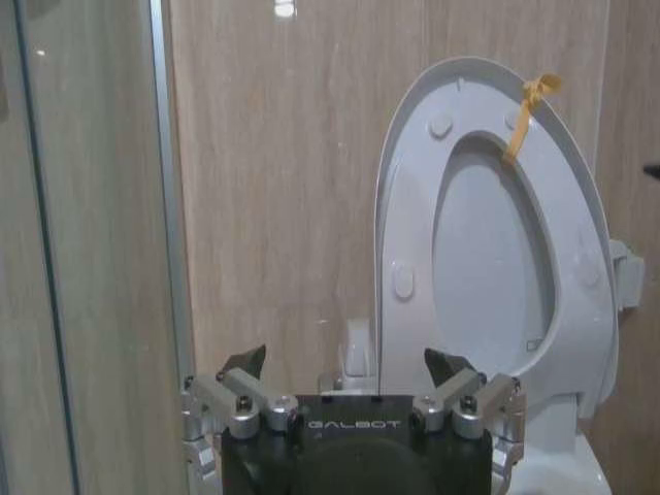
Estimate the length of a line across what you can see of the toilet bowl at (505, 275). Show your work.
Physical size ~ 38.5 cm
Endpoints: (374, 268), (615, 282)
Size in the image = sqrt((615 - 374)**2 + (282 - 268)**2) = 241 px
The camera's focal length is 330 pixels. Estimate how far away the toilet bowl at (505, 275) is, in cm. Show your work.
Distance = focal length * physical size / size in the image = 330 * 38.5 / 241 = 52.7 cm
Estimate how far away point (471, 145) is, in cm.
57.0
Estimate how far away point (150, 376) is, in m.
0.69
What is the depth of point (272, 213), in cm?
80.9
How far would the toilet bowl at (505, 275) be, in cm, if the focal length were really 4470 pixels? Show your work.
Distance = focal length * physical size / size in the image = 4470 * 38.5 / 241 = 714.1 cm
